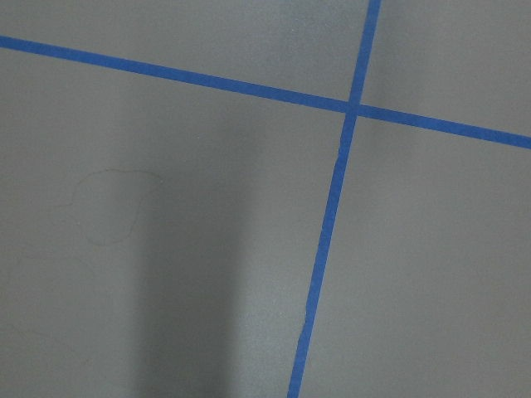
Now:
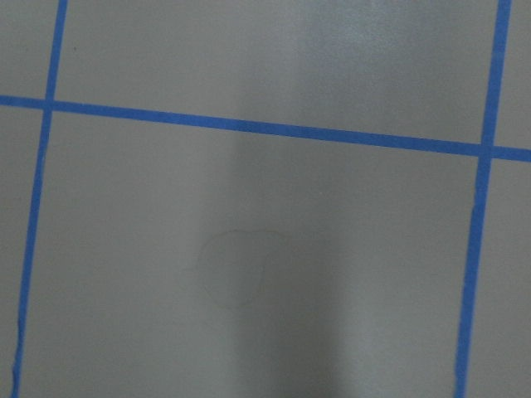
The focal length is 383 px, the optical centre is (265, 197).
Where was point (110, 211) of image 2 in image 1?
out of view
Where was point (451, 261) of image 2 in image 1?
[313, 209]
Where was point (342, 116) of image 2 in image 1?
[224, 63]
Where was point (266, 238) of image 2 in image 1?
[143, 178]
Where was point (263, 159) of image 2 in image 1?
[145, 99]
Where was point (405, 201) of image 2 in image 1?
[276, 151]
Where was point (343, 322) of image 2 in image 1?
[212, 262]
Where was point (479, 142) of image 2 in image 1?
[347, 99]
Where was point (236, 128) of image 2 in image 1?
[119, 65]
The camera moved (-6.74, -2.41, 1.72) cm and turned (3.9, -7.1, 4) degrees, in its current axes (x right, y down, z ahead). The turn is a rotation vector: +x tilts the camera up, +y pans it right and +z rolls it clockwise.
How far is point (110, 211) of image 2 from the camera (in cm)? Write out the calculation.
In image 1: out of view, so can't triangulate
Depth by eye ~ 36.5 cm
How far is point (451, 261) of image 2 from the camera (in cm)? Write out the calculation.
In image 1: (313, 209)
Lens distortion: small
Corrected for the turn = (313, 209) rotated by (-3.9, 7.1, -4) degrees = (364, 231)
Shift in x = 364 - 451 = -87 px
Pixels from centre = 364 - 265 = 99 px
Depth = (focal length * move right - pixels from centre * move ahead) / shift = (383 * (-6.74) - 99 * 1.72) / (-87) = (-2581.42 - 170.28) / (-87) = -2751.7 / (-87) = 31.6 cm
